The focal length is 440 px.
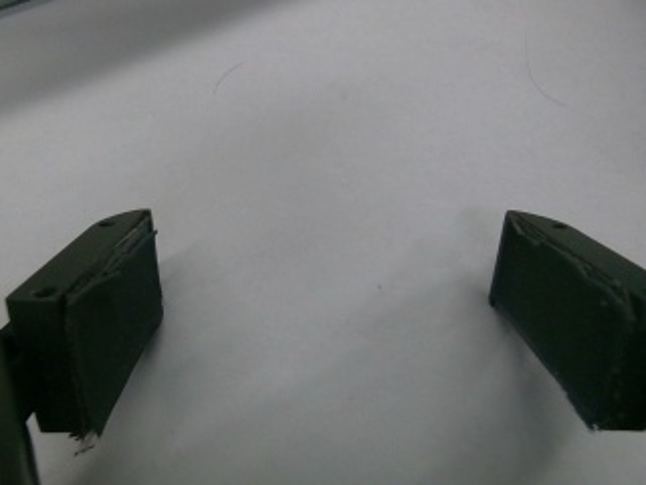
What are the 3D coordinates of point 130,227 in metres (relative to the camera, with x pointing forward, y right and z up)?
(0.080, -0.036, 0.003)

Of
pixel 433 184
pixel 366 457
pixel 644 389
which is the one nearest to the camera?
pixel 644 389

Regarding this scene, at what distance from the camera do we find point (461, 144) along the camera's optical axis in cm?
11.4

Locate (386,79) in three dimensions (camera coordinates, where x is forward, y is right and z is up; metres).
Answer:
(0.125, 0.018, 0.046)

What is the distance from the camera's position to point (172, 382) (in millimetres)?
84

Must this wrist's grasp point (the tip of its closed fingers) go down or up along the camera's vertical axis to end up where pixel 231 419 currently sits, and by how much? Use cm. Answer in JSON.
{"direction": "down", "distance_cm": 2.9}

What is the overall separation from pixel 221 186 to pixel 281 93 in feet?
0.131

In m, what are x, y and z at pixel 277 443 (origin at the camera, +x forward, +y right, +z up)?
(0.086, -0.009, -0.040)

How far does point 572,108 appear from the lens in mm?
123

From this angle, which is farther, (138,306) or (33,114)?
(33,114)

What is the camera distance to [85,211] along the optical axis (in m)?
0.099

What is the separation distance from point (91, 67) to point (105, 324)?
0.094 metres

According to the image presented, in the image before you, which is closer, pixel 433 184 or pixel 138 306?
pixel 138 306

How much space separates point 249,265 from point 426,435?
51 mm

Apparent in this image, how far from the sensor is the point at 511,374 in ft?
0.292

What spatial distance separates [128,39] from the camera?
133mm

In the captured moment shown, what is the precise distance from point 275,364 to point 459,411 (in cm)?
3.9

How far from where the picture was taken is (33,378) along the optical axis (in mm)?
60

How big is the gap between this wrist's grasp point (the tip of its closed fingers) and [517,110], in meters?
0.065

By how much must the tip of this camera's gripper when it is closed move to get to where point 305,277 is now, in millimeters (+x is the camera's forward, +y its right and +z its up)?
(-13, -8, -2)

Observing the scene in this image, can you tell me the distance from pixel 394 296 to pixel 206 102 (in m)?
0.076

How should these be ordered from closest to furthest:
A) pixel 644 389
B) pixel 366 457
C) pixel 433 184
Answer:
pixel 644 389 → pixel 366 457 → pixel 433 184

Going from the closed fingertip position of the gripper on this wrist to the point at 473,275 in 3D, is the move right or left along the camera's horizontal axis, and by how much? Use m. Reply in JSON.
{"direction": "right", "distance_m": 0.029}

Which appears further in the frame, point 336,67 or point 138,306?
point 336,67

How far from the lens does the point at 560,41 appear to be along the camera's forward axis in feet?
0.454

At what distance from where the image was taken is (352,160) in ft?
0.359

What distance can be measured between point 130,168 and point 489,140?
9.1cm
